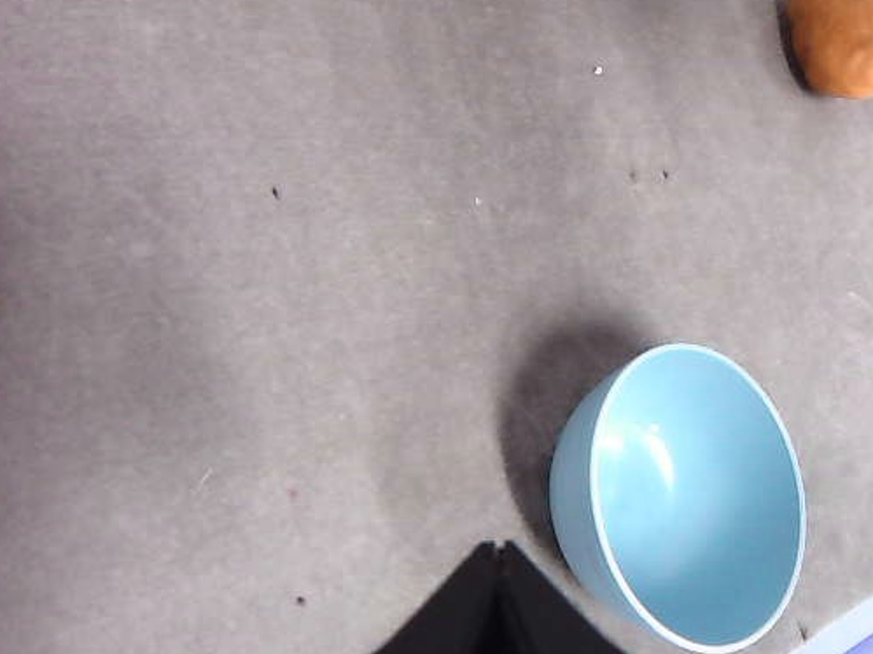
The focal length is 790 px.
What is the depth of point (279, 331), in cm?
28.3
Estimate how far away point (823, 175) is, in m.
0.499
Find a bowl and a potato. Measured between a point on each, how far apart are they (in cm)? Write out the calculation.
Bowl: at (676, 478), depth ≈ 36.6 cm
Potato: at (845, 30), depth ≈ 47.8 cm
Offset in the image plane ≈ 28.8 cm
Depth offset = 47.8 - 36.6 = 11.2 cm
Straight-line distance = √(offset in the image plane² + depth offset²) = √(28.8² + 11.2²) = 30.9 cm
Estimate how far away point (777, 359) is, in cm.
44.2
